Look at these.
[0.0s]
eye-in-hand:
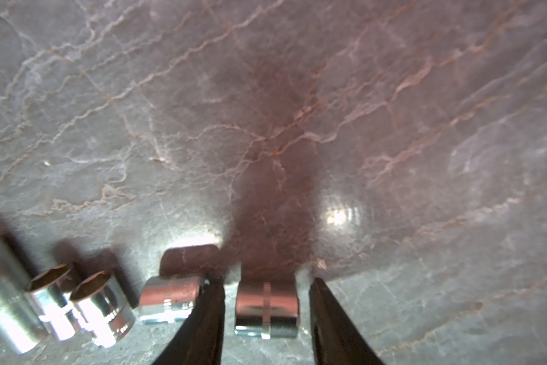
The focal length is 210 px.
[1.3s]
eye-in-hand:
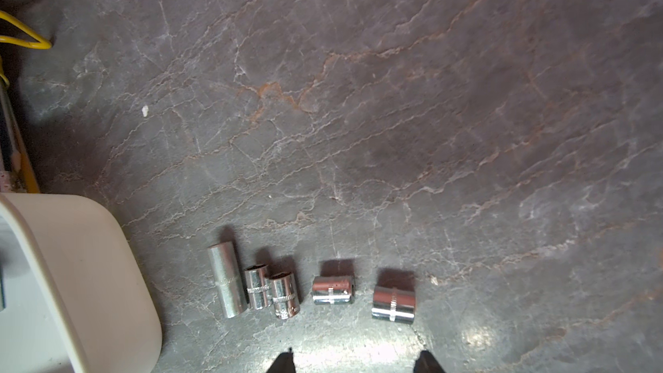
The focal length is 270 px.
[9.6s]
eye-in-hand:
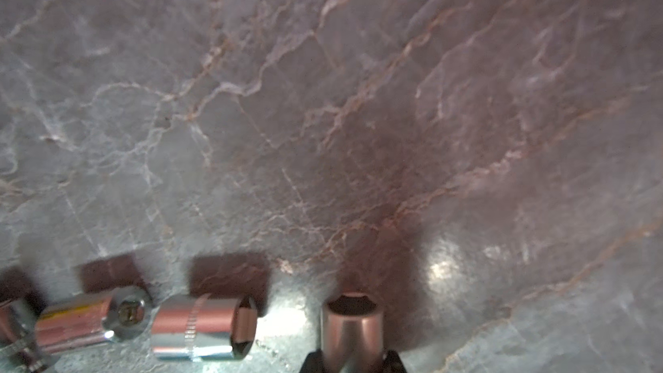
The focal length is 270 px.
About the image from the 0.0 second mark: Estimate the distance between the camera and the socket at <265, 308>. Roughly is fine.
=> 85 millimetres.
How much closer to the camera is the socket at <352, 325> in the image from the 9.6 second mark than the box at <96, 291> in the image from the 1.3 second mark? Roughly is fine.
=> 93 millimetres.
